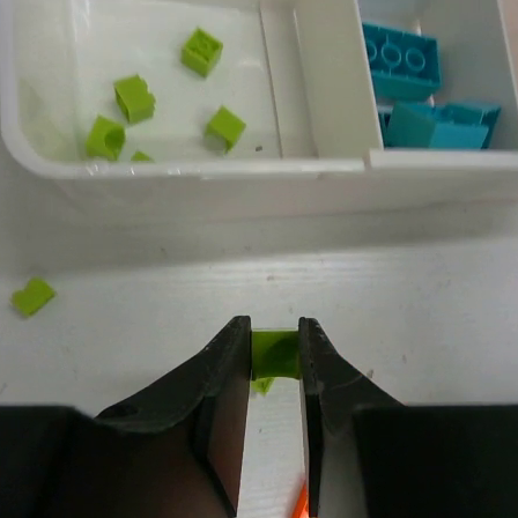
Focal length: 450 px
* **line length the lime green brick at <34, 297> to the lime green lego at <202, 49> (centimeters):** 14.8
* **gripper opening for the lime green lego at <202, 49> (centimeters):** 1.8
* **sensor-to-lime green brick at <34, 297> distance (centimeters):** 19.8
